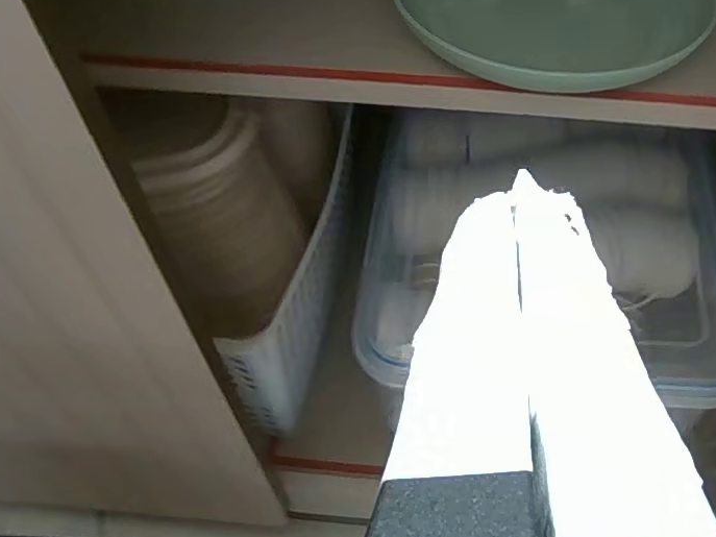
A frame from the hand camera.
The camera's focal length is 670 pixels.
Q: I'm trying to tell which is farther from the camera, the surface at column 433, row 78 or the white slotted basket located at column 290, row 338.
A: the white slotted basket located at column 290, row 338
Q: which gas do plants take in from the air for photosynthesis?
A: carbon dioxide
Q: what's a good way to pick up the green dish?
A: grip it by the rim and keep it level
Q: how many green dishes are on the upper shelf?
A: there's one green dish on the upper shelf.
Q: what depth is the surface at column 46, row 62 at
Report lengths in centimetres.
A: approx. 26.3 centimeters
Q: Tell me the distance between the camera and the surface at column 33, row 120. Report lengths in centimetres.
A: approx. 28.9 centimeters
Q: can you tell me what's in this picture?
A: it's the inside of a cupboard with a green dish on the upper shelf, and a white slotted basket and a clear plastic container below, with bright white gripper fingers reaching in.
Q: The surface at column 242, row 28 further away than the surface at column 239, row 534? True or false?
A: false
